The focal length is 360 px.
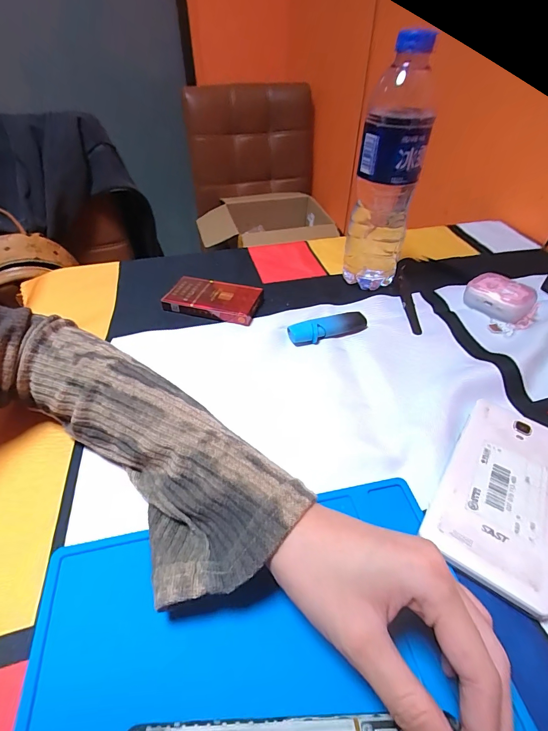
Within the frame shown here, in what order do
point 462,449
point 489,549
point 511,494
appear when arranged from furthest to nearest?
point 462,449 > point 511,494 > point 489,549

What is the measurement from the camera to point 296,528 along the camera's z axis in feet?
0.590

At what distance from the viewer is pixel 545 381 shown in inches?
12.62

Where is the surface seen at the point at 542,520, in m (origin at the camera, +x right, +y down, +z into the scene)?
(0.166, 0.096, 0.223)

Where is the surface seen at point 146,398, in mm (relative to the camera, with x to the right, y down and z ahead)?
(-83, 21, 234)

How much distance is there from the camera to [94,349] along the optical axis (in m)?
0.262

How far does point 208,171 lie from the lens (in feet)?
4.399

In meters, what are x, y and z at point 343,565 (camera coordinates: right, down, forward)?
(0.032, 0.092, 0.165)

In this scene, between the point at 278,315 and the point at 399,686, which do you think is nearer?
the point at 399,686

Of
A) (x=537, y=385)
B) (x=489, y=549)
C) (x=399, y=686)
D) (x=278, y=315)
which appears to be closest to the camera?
(x=399, y=686)

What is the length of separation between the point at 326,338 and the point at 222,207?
91.5 cm

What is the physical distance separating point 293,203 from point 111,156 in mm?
574

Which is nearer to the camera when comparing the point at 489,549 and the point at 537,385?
the point at 489,549

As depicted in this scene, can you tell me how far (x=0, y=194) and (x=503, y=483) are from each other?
0.903 metres

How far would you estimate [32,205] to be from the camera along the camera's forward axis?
70.7 centimetres

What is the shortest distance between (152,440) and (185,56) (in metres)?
2.039

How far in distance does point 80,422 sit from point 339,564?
7.60 inches

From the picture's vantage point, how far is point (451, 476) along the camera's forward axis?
245mm

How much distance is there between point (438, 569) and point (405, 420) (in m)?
0.141

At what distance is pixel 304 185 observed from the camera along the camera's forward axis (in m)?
1.190

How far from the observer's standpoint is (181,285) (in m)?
0.419

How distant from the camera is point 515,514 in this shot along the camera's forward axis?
0.224 metres

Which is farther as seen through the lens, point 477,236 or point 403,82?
point 477,236
